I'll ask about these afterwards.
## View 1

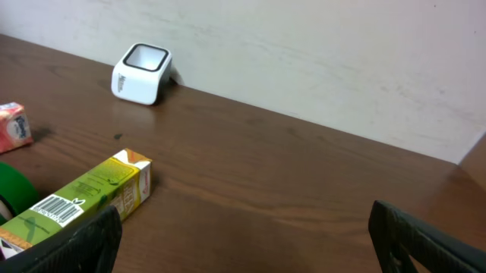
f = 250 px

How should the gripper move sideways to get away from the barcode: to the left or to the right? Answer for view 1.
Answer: Right
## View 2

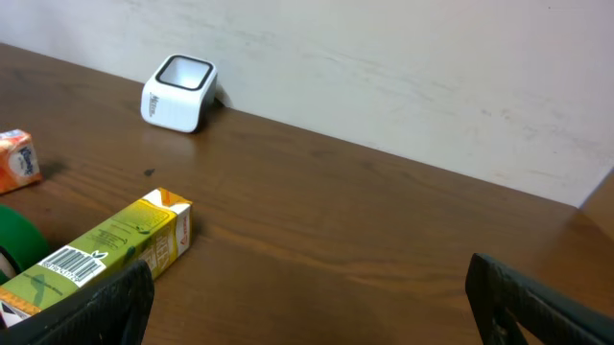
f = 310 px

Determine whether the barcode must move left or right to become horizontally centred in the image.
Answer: Right
